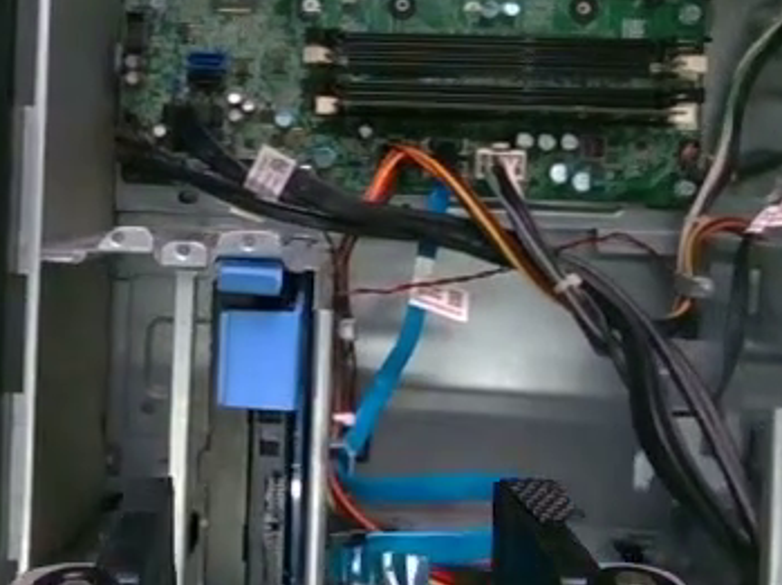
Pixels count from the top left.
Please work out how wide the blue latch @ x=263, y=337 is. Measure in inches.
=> 0.9 inches
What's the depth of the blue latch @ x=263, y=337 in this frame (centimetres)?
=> 24.1 centimetres from the camera.
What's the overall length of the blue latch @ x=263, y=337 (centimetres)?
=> around 4.1 centimetres
